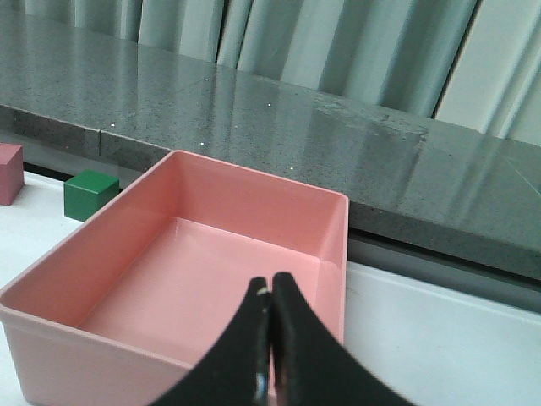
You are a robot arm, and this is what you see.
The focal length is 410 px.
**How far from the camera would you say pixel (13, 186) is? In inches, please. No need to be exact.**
Roughly 22 inches from the viewpoint.

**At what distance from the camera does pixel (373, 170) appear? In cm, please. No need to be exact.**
It's about 66 centimetres away.

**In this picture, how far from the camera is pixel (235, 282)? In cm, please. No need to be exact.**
It's 49 centimetres away.

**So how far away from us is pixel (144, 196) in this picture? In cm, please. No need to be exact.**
That's 47 centimetres.

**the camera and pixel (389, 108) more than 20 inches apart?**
yes

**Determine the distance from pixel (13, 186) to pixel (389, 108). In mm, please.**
Roughly 806 millimetres in a straight line.

